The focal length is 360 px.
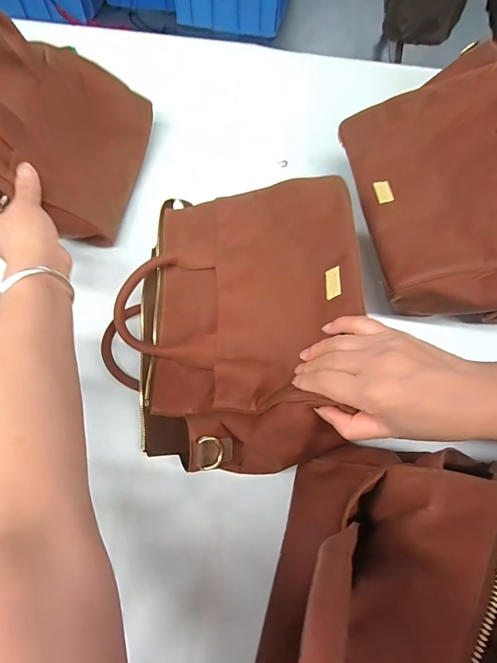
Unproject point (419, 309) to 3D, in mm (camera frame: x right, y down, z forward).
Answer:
(178, -23, 381)

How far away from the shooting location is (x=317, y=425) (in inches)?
11.58

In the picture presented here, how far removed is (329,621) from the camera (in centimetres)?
13.4

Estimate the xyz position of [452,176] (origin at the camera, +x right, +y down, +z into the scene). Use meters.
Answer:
(0.210, -0.160, 0.375)

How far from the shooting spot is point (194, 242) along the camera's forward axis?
386mm

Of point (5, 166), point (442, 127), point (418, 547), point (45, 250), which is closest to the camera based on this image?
point (418, 547)

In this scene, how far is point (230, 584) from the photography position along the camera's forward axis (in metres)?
0.304

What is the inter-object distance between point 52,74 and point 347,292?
17.06 inches

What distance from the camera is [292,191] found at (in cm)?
36.4

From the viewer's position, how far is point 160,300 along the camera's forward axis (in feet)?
1.293

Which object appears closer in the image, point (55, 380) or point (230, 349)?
point (55, 380)

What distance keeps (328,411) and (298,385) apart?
36mm

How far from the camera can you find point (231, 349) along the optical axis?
0.352 meters

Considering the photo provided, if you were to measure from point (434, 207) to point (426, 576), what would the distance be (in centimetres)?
32.7

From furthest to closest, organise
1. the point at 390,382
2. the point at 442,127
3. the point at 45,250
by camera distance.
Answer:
the point at 442,127 → the point at 45,250 → the point at 390,382

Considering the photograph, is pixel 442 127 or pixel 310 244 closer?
pixel 310 244

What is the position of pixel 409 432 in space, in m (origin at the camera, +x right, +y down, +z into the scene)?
(0.109, 0.068, 0.247)

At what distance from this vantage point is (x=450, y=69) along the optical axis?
407 mm

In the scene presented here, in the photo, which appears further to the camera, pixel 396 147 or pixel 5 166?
pixel 396 147

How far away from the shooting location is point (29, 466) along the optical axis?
20.1cm

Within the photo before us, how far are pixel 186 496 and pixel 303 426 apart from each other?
129 millimetres

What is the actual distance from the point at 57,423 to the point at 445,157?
433 mm

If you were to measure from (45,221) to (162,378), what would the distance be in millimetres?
182
